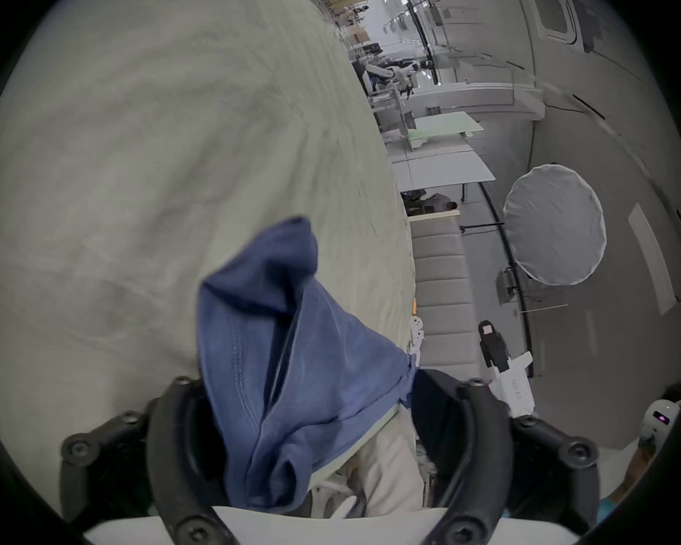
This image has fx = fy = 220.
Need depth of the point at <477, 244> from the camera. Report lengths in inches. About 285.5 inches.
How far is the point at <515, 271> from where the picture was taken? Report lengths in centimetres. Roughly 547.9 centimetres.
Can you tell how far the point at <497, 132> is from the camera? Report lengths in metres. That's 4.980 metres.
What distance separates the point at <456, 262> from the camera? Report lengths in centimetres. I'd estimate 119.2 centimetres.
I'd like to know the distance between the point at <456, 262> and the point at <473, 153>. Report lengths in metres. Around 2.908 metres.
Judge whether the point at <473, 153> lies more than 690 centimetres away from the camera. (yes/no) no
